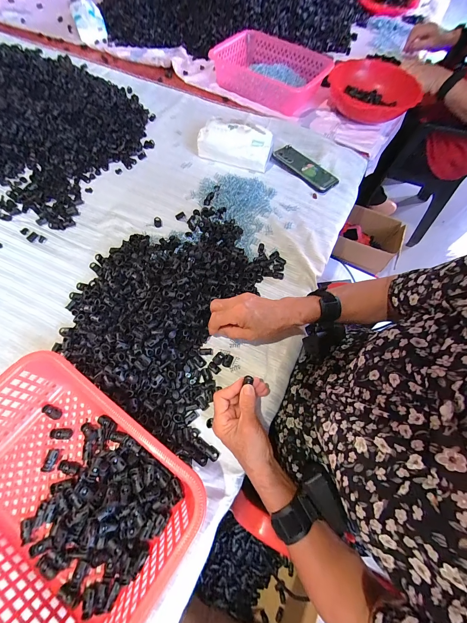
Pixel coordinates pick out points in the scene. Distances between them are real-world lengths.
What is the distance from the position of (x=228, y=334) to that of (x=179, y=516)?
0.235 meters

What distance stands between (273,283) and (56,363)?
0.361m

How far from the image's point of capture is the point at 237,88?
0.733 metres

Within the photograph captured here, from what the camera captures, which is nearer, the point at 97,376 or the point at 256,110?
the point at 97,376

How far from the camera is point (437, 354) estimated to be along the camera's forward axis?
0.779 ft

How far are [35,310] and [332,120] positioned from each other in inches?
33.66

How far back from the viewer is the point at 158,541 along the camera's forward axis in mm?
315

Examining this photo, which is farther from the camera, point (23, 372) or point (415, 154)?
point (415, 154)

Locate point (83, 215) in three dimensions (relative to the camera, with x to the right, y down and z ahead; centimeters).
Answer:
(-30.6, -19.7, 53.3)

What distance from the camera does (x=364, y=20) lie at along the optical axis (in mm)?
1079

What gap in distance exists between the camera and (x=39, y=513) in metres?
0.324

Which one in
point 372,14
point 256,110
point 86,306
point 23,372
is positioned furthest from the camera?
point 372,14

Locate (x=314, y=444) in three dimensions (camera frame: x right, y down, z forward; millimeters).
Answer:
(106, 175, 343)

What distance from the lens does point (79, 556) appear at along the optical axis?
0.309 meters

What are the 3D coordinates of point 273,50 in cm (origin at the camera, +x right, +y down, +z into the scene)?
(12.1, -79.2, 79.3)

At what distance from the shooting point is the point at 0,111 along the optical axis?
0.567m

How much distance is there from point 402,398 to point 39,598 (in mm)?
437

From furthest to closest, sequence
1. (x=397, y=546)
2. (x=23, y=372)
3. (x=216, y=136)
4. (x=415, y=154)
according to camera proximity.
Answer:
(x=415, y=154)
(x=216, y=136)
(x=23, y=372)
(x=397, y=546)

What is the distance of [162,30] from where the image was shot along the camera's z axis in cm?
82.9

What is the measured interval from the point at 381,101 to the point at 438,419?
927 mm

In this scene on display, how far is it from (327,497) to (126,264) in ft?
1.483

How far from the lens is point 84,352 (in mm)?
398
